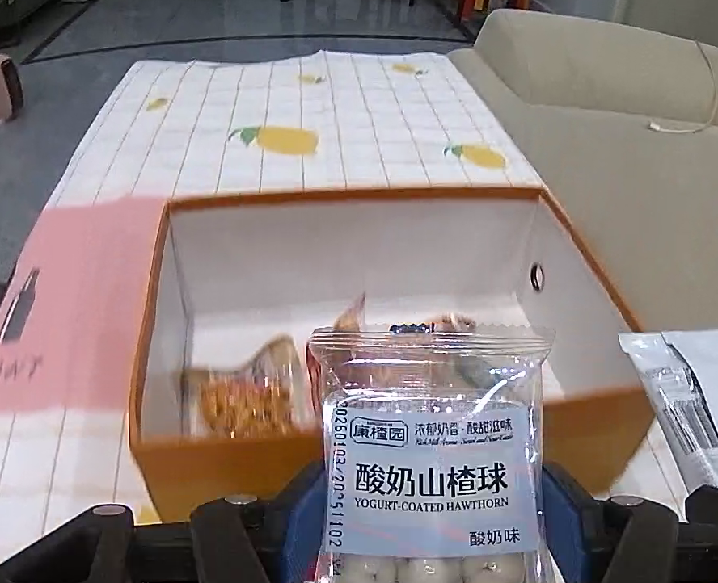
- distance camera to the spot at (417, 562) (millimetres): 127
- camera range to the spot at (136, 4) (millimetres): 2970
- point-to-point distance the spot at (437, 507)–the spot at (374, 354) (millimetres): 43
- the spot at (541, 162)/the spot at (45, 6) farther from lens: spot at (45, 6)
- camera-to-spot at (374, 354) distance (millimetres): 156
- d(the spot at (346, 63), the spot at (417, 562)) (millimetres): 973
- depth separation the spot at (437, 507) to the spot at (346, 63) (millimetres): 855
